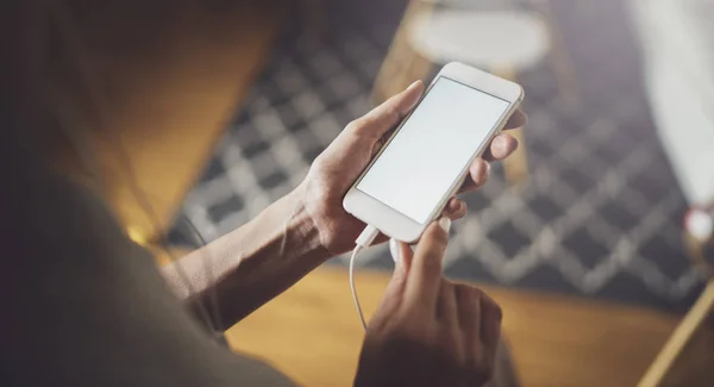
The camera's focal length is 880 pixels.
The distance of the smartphone at (431, 150) from the charging cable at (356, 251) is about 0.090 meters.
The camera sees the smartphone at (431, 150) at a depth of 0.618 meters.
Seen from the camera, the charging cable at (356, 251) lies at a depth of 0.630 meters.
The offset in depth of the spot at pixel (401, 105) relative to the spot at pixel (112, 281) is 0.162 meters.
From where the picture was taken, the spot at pixel (396, 225) is about 0.604 meters away.
Along the camera's viewing axis, the spot at pixel (434, 182) is 0.611 meters out.
In the real scene, the spot at pixel (112, 281) and the spot at pixel (401, 105) are separated by 0.254 meters, point to point.
